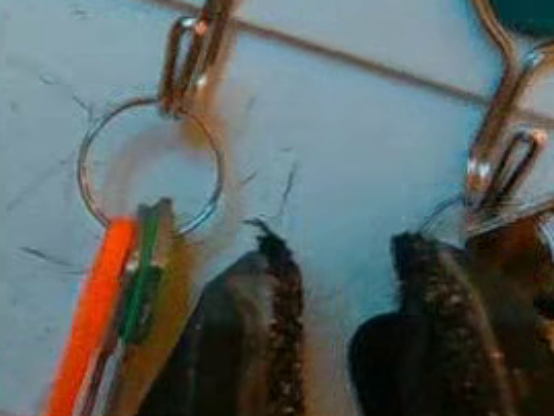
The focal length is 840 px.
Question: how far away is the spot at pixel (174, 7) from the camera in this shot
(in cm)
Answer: 12.2 cm

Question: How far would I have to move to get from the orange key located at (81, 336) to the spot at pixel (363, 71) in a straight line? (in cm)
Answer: 5.8 cm

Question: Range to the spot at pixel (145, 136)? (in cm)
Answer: 12.6 cm

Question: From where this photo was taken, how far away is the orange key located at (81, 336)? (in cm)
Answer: 12.5 cm

